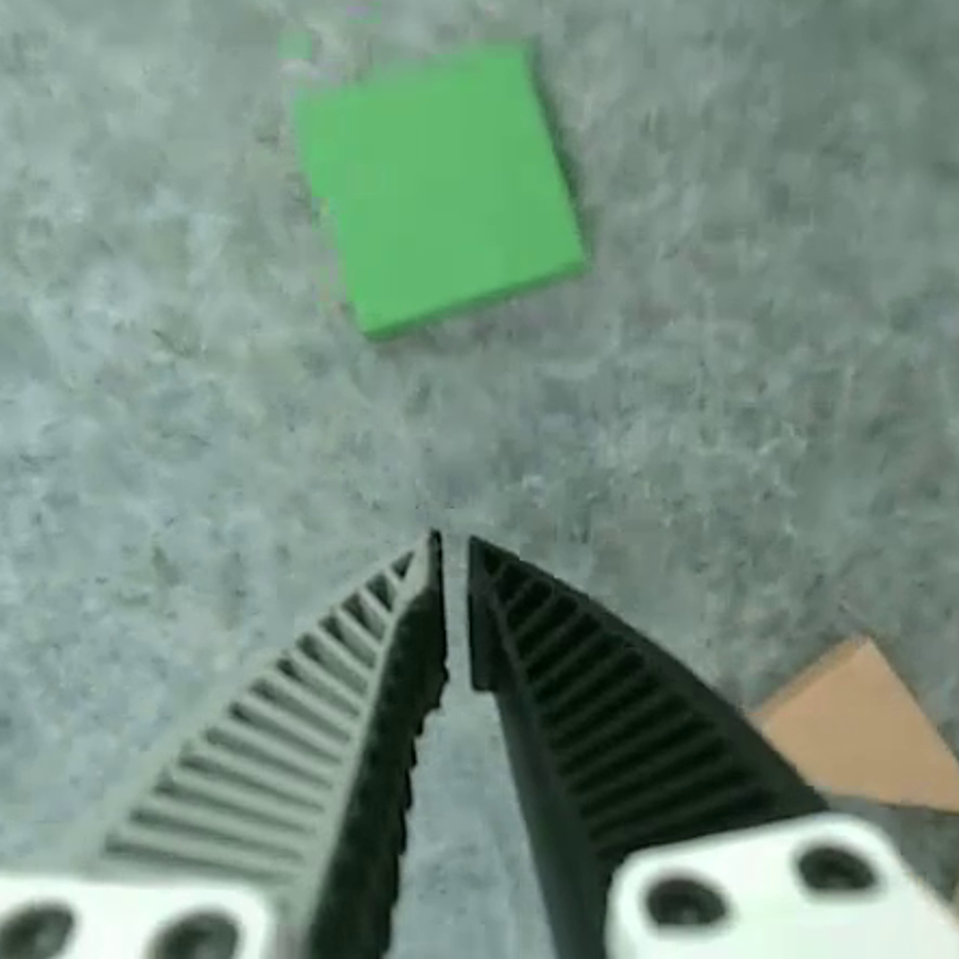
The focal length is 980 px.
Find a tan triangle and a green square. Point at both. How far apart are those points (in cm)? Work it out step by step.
Tan triangle: at (869, 734), depth: about 15.2 cm
Green square: at (436, 185), depth: about 14.7 cm
Difference across the image: about 10.6 cm
Depth difference = 15.2 - 14.7 = 0.5 cm
Straight-line distance = sqrt(difference across the image^2 + depth difference^2) = sqrt(10.6^2 + 0.5^2) = 10.6 cm
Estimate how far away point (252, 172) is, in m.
0.154
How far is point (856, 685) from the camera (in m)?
0.151
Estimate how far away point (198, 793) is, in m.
0.085
